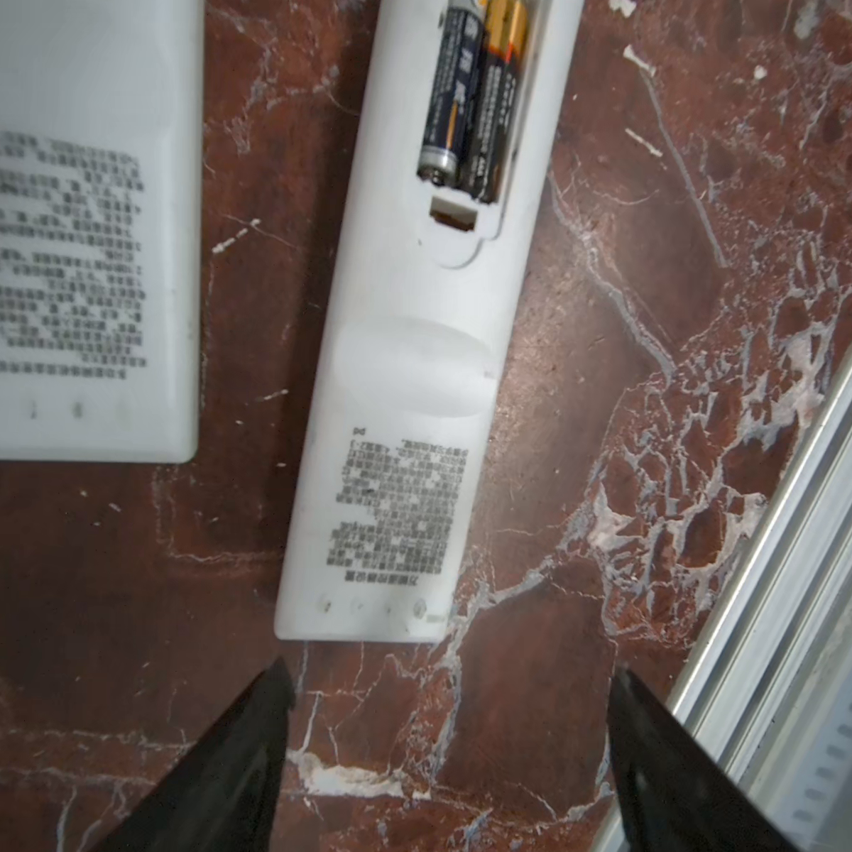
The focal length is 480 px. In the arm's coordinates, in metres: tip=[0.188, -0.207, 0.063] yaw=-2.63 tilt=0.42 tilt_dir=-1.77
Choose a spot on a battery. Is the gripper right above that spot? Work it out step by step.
Battery: at (462, 28)
Spot straight below the gripper: (402, 598)
Error right in the image ≈ 0.014 m
Error up in the image ≈ 0.132 m
Image right, in the arm's axes = (cos(yaw), sin(yaw)) = (cos(-2.63), sin(-2.63)) = (-0.872, -0.490)
Image up, in the arm's axes = (-sin(yaw), cos(yaw)) = (0.490, -0.872)
Move = error right × image right + error up × image up = 0.014 × (-0.872, -0.490) + 0.132 × (0.490, -0.872) = (0.052, -0.122) m
New position = tip + move = (0.188, -0.207) + (0.052, -0.122) = (0.240, -0.329) m
Length of the move = √(0.052² + (-0.122)²) = 0.133 m
Lined up (within 0.02 m)? 0.133 ≥ 0.02, so no
